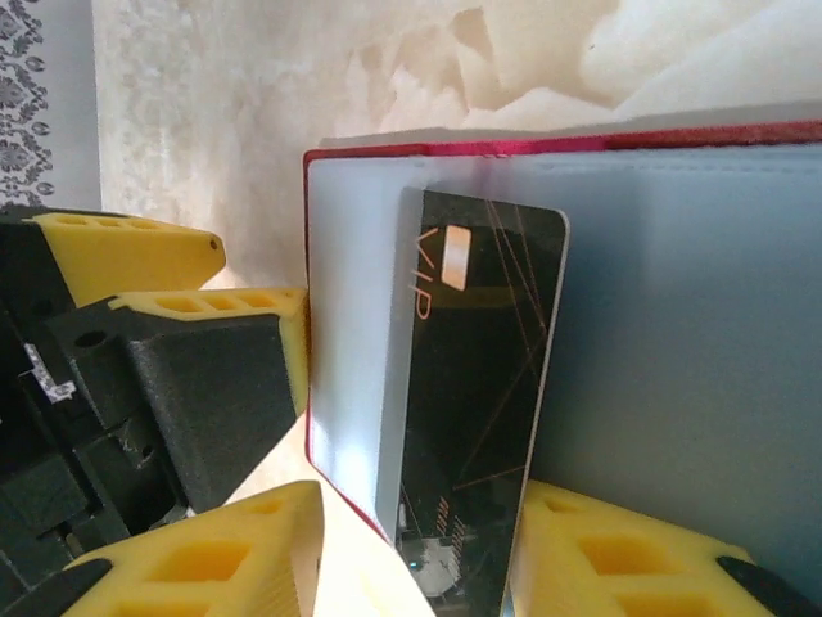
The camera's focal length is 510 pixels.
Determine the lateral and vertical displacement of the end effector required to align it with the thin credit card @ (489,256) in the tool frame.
right 1.2 centimeters, then up 4.6 centimeters
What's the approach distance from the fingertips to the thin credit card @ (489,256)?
roughly 0.7 centimeters
